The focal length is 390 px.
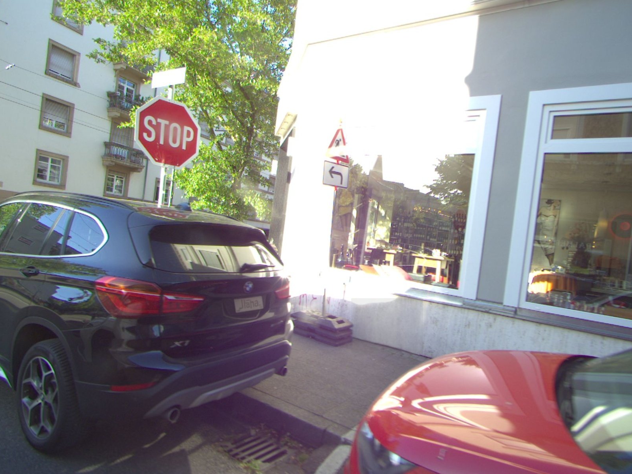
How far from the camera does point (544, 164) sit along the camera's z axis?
4.47 m

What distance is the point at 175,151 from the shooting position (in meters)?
5.59

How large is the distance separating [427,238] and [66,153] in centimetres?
2339

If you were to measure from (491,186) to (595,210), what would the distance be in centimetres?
527

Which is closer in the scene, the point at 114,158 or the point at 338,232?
the point at 338,232

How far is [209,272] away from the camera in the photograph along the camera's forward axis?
2587 millimetres

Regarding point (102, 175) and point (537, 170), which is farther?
point (102, 175)

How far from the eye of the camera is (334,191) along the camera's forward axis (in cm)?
590

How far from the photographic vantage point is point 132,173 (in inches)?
1173

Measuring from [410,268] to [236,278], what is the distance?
32.1 ft

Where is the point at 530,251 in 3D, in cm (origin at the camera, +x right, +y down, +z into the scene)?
(255, 17, 448)

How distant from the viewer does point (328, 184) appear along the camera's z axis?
529cm

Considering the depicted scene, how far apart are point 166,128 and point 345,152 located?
2.46 meters

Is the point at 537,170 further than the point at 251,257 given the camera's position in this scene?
Yes

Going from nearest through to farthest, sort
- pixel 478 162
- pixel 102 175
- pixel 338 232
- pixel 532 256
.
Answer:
pixel 532 256
pixel 478 162
pixel 338 232
pixel 102 175

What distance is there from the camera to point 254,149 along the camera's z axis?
47.3ft

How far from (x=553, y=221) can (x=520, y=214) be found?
16.6ft

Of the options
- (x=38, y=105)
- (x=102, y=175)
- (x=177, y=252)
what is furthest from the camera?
(x=102, y=175)

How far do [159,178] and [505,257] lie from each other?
102 feet

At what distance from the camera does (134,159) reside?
29735 millimetres

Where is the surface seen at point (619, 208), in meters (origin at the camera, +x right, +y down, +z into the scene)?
(6.55, -0.59, 8.02)

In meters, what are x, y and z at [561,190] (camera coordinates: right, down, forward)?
(5.64, -1.04, 8.63)

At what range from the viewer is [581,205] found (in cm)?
841
